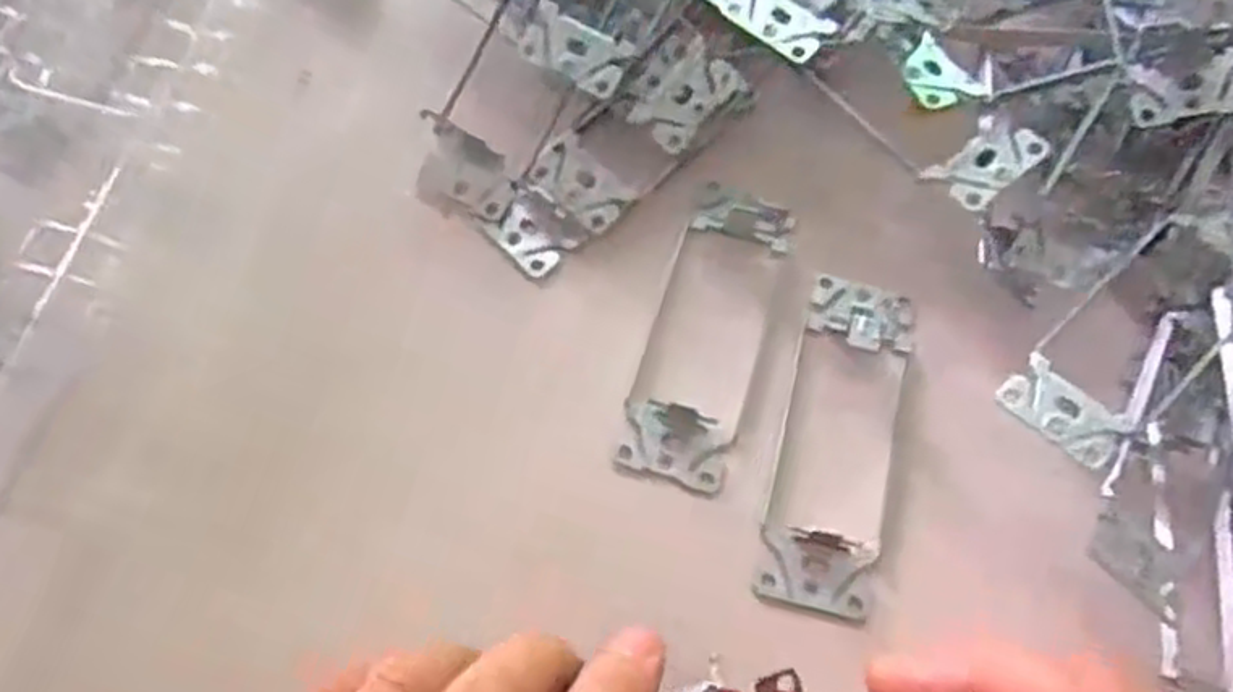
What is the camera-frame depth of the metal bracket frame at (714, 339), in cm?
32.7
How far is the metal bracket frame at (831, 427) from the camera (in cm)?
31.0
